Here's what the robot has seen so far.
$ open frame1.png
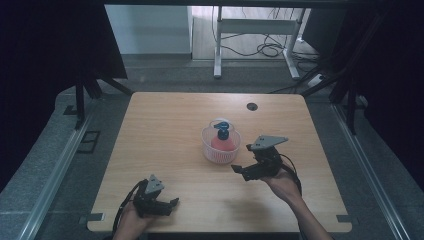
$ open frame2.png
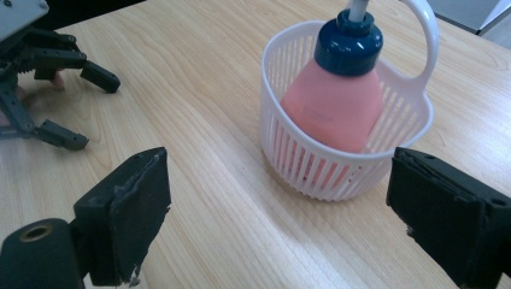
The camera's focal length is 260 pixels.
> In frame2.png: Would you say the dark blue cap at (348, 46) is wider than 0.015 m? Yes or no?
Yes
